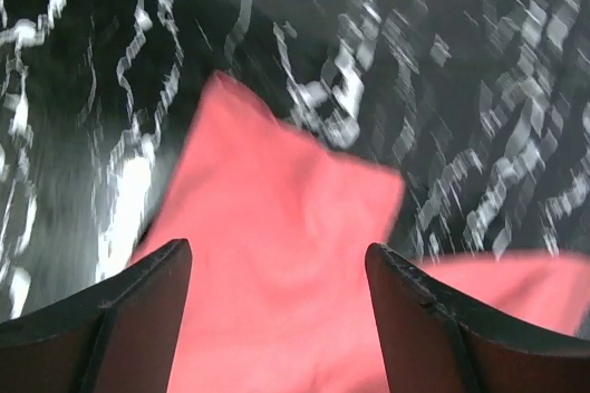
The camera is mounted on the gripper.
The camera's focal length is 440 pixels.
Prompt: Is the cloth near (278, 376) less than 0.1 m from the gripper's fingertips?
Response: No.

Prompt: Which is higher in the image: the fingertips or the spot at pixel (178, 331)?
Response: The fingertips.

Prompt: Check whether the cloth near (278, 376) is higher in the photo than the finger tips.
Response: No.

